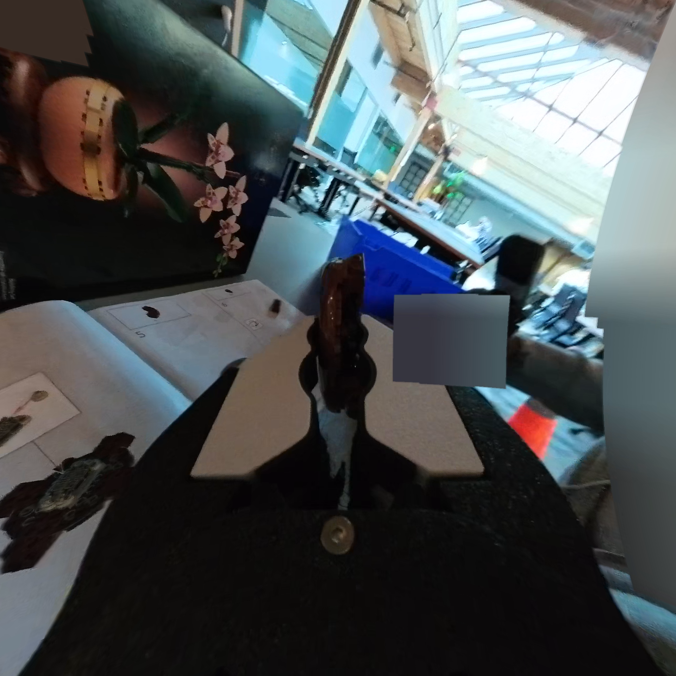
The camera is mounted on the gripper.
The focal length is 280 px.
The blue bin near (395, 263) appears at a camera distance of 403 mm.
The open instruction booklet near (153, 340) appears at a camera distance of 217 mm.
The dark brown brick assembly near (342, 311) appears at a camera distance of 116 mm.
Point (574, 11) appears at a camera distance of 2762 mm.
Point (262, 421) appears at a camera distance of 76 mm.
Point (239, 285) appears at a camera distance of 343 mm.
